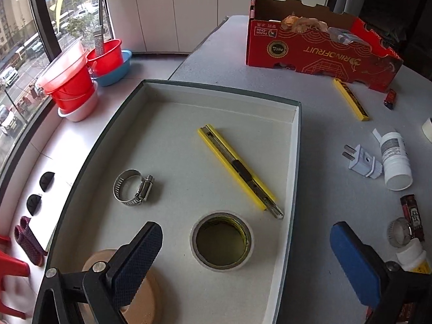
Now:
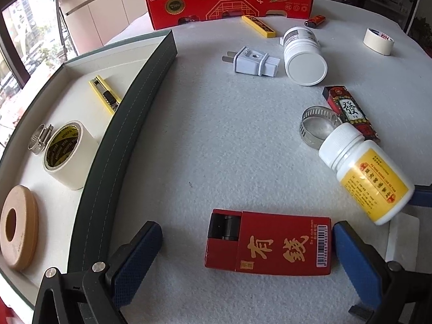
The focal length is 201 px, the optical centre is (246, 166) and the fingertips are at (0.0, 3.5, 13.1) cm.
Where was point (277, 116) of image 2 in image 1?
[376, 219]
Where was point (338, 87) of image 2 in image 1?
[411, 196]
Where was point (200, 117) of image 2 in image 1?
[332, 216]
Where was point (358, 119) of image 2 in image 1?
[417, 226]
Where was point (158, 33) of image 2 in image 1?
[281, 95]
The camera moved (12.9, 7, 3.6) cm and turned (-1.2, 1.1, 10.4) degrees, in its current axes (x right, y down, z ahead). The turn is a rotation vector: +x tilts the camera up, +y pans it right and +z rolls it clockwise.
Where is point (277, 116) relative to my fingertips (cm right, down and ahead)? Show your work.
Same point in image 1: (376, 219)
Lens distortion: too large to triangulate
Depth ≈ 15.7 cm
Right of the camera = (x − centre x) × depth ÷ focal length = (277 − 246) × 15.7 ÷ 201 = 2.4 cm
Down from the camera = (y − centre y) × depth ÷ focal length = (116 − 166) × 15.7 ÷ 201 = -3.9 cm
Offset = (right, down, depth) − fingertips = (2.4, -3.9, 15.7) − (0.0, 3.5, 13.1) = (2.4, -7.4, 2.6) cm
Would the fingertips close on that exact spot? no
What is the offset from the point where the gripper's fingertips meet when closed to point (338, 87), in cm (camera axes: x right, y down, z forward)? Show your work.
Same point in image 1: (411, 196)
Lens distortion: too large to triangulate
Depth ≈ 16.3 cm
Right of the camera ≈ 8.6 cm
Down from the camera ≈ -7.4 cm
Offset = (right, down, depth) − fingertips = (8.6, -7.4, 16.3) − (0.0, 3.5, 13.1) = (8.6, -10.9, 3.2) cm
Would the fingertips close on that exact spot? no
